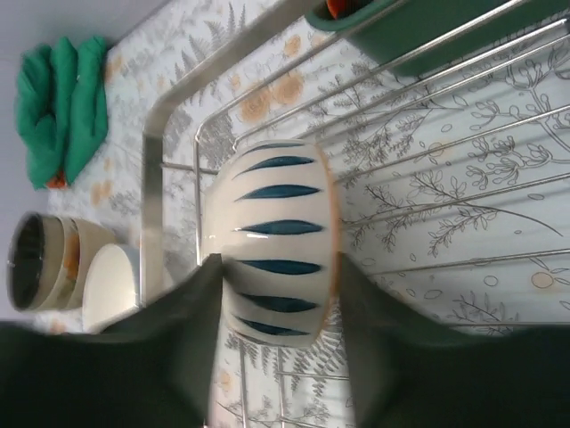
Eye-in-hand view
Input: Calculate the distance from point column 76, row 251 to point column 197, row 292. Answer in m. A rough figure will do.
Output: Looks like 0.36 metres.
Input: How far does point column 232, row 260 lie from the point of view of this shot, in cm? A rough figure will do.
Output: I'd estimate 14 centimetres.
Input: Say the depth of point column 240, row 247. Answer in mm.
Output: Estimated at 137 millimetres.
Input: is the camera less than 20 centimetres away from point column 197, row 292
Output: Yep
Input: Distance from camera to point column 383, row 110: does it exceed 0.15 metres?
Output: Yep
